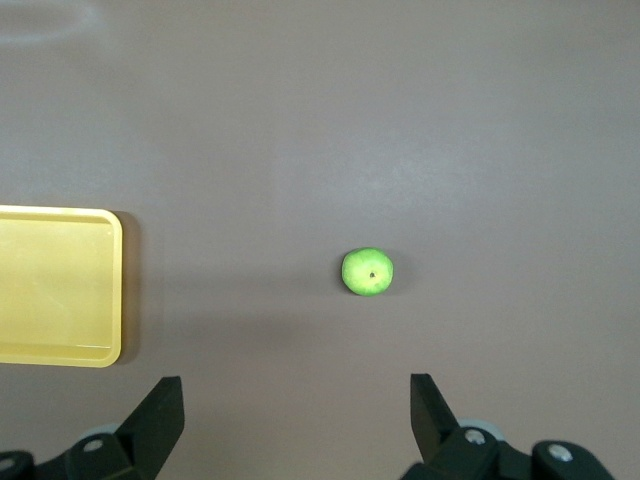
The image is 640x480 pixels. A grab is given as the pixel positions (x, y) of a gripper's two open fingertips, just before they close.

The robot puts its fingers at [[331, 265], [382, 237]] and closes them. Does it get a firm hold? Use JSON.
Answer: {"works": false, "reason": "slips"}

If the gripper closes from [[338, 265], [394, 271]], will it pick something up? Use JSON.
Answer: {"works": true}

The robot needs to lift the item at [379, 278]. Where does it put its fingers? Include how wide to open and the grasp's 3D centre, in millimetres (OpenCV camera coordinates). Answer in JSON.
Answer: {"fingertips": [[341, 283], [392, 257]], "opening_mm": 90, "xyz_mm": [68, 45, 601]}

